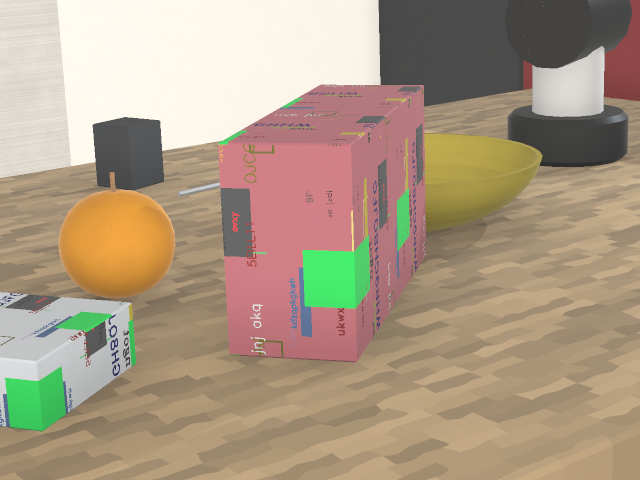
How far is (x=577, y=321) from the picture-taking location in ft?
1.986

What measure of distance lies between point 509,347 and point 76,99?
3.612 metres

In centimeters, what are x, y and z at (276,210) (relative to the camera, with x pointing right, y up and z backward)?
(-1.9, 1.3, -55.2)

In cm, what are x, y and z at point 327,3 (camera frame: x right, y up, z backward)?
(2.6, 82.2, -446.3)

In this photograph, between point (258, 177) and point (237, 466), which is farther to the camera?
point (258, 177)

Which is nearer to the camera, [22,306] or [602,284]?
[22,306]

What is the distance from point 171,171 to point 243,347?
1.400 ft

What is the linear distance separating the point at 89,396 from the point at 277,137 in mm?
136

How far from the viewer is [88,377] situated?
0.530m

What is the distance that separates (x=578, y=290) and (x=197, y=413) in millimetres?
232

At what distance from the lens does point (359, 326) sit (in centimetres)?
56.3

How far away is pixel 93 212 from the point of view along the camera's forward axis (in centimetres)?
64.3

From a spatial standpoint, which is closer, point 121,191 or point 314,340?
point 314,340

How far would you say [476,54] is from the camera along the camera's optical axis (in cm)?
415.0

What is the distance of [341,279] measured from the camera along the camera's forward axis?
55.3 centimetres

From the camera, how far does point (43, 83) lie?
6.525 feet

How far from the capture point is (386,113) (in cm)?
61.0
